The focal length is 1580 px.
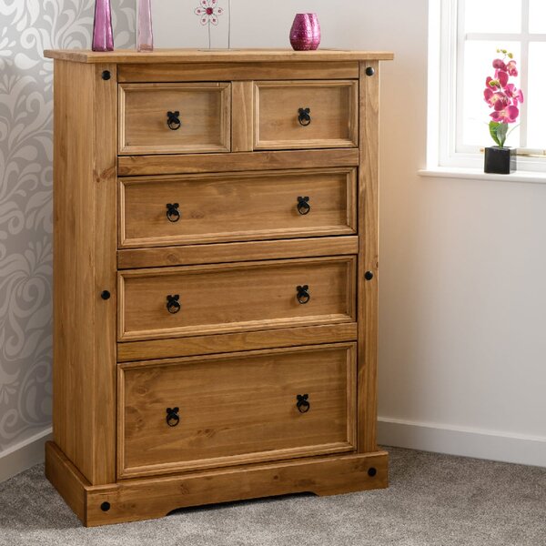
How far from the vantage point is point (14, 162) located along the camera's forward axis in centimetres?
425

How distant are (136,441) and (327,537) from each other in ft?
1.76

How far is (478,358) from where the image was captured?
15.2ft

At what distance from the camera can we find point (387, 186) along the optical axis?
4.66 m

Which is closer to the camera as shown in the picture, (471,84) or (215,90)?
(215,90)

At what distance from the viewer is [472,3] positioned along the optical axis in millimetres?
4589

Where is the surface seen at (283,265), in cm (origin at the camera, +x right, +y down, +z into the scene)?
(3, -2, 403)

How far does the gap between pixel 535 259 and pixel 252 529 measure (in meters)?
1.18

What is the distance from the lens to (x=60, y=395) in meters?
4.26

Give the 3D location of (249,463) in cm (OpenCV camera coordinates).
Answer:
(-6, 50, 411)

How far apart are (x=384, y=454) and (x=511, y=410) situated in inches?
20.9

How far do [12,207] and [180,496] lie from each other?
919 mm

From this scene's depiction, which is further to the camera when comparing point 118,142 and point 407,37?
point 407,37

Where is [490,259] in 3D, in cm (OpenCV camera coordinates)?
(62, -4, 453)

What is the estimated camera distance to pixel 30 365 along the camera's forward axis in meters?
4.49

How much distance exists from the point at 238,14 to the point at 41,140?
0.76 meters

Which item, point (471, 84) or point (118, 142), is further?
point (471, 84)

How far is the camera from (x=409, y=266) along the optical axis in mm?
4675

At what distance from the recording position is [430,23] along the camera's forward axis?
449 cm

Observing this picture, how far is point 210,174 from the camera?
152 inches

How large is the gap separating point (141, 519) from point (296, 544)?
44 centimetres
